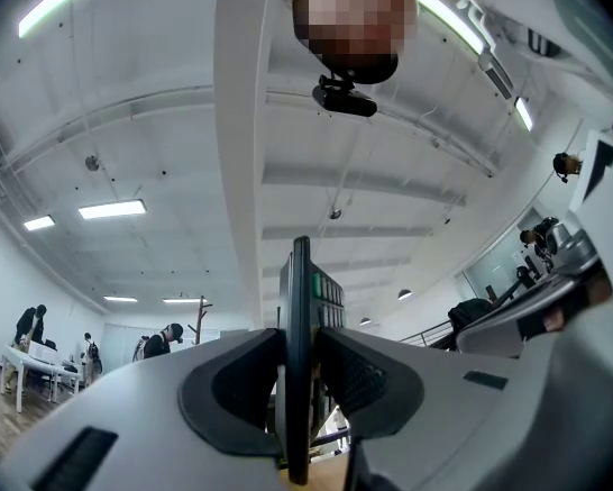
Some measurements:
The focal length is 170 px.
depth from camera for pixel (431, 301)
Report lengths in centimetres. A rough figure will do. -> 581 cm
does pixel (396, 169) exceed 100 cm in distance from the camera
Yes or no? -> yes
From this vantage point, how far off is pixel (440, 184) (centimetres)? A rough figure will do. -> 362 cm
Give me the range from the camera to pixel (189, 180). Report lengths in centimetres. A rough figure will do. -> 238 cm
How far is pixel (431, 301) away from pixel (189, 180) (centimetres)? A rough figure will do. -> 846 cm
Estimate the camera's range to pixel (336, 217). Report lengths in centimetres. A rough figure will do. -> 260 cm
